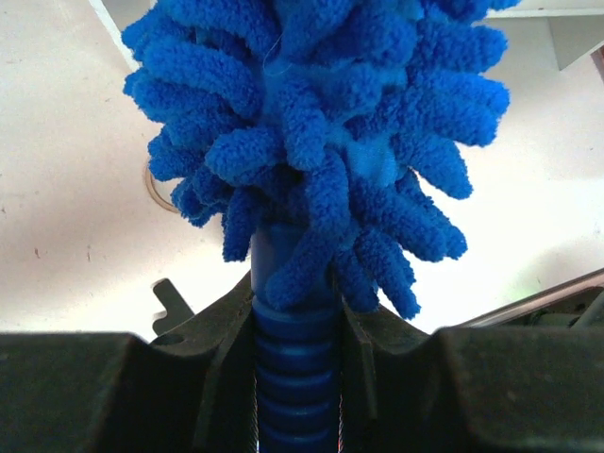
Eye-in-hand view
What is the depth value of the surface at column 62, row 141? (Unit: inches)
Approximately 17.1 in.
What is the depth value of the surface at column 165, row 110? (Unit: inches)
Approximately 3.6 in.
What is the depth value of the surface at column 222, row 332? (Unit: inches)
Approximately 3.1 in.
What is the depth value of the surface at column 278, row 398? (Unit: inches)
Approximately 4.0 in.
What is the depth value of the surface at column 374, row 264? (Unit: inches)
Approximately 3.9 in.
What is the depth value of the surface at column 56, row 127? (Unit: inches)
Approximately 17.2 in.
